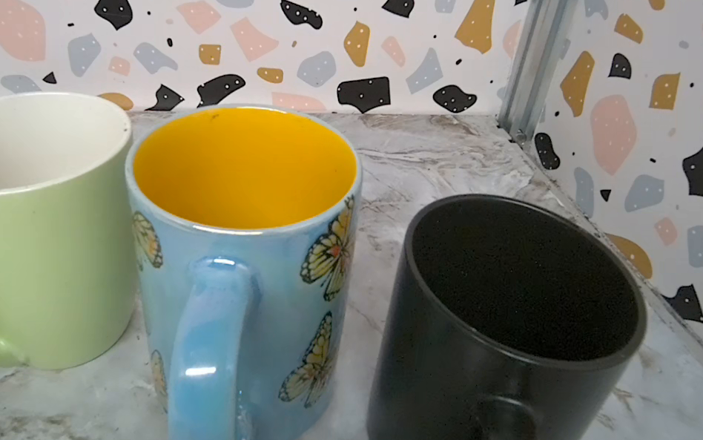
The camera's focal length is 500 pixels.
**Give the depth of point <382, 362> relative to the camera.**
20.3 cm

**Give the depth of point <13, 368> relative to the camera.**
22.5 cm

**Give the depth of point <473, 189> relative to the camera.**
40.0 cm

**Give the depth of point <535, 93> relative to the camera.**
52.4 cm

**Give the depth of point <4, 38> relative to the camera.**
41.3 cm

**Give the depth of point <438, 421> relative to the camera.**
17.6 cm

